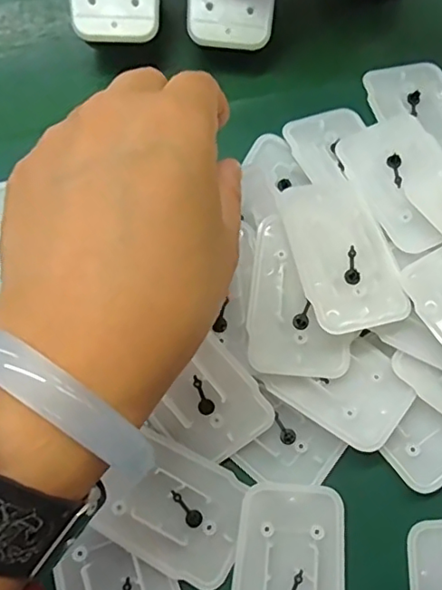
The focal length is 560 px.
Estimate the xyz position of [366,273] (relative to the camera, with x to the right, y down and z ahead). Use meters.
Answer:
(0.061, -0.009, 0.231)

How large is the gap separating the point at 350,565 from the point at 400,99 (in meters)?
0.22

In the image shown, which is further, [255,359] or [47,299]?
[255,359]

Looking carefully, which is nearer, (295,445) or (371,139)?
(295,445)

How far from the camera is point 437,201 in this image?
0.24m

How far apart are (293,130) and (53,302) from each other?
166mm

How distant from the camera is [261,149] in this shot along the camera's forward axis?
0.28 meters

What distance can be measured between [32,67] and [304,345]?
0.695 ft

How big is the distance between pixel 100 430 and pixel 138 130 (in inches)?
3.29

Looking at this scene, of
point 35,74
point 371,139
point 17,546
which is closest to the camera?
point 17,546

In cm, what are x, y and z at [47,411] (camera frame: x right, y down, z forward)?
(-4.1, 2.8, 13.6)

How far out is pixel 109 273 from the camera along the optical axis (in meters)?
0.15

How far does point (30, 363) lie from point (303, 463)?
13.5 centimetres

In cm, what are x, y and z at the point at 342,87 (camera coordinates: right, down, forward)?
(6.4, -10.8, 29.1)

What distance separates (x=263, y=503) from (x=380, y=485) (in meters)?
0.05

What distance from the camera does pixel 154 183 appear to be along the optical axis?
15.8cm

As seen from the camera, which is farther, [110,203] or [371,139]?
[371,139]

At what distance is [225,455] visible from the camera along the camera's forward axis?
0.23 m

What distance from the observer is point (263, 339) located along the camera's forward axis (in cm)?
23.1

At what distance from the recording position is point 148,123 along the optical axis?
0.16 metres

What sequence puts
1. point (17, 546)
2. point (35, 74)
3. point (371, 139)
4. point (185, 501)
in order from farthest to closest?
1. point (35, 74)
2. point (371, 139)
3. point (185, 501)
4. point (17, 546)

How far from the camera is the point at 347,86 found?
0.29 m

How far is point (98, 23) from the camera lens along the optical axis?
284 millimetres
